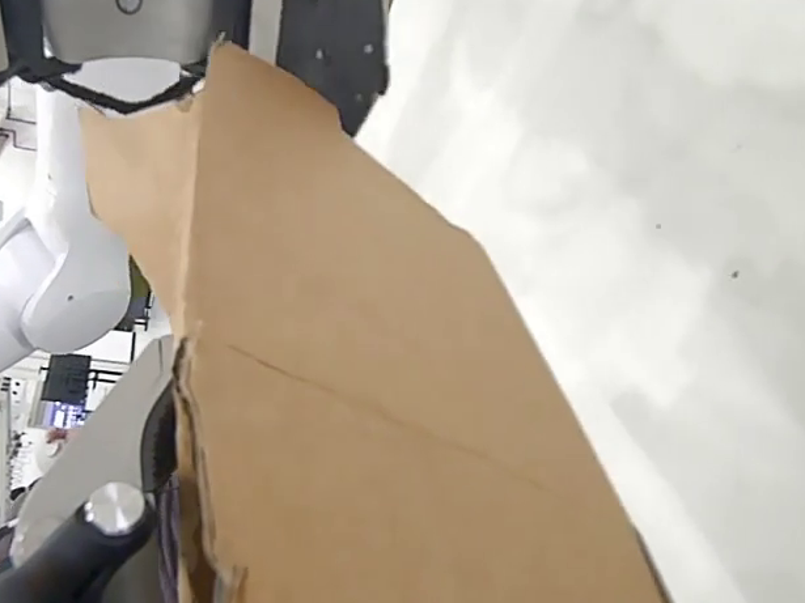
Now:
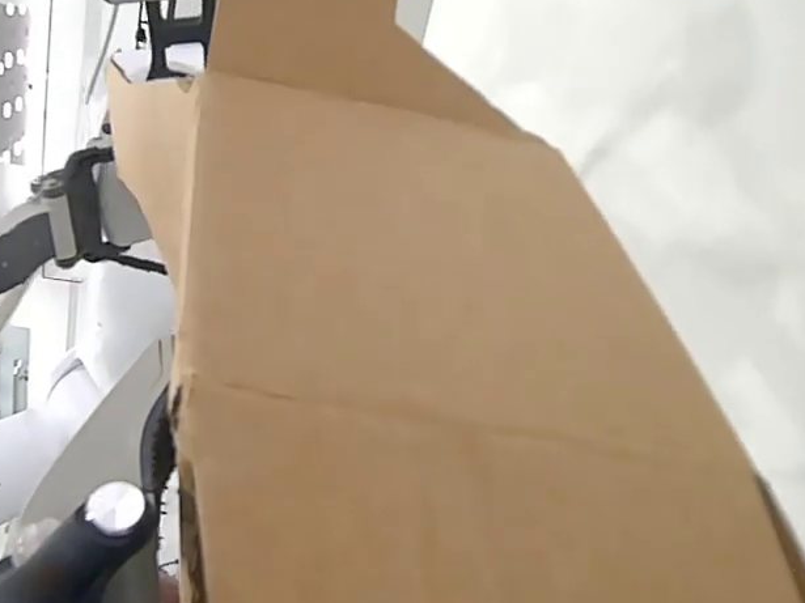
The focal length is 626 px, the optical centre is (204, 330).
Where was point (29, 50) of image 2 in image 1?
out of view
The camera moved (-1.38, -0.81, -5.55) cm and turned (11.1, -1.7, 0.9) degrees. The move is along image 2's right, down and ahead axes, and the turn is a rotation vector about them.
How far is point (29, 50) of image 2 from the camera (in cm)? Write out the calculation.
Match in image 1: out of view, so can't triangulate
Depth by eye ≈ 709.5 cm
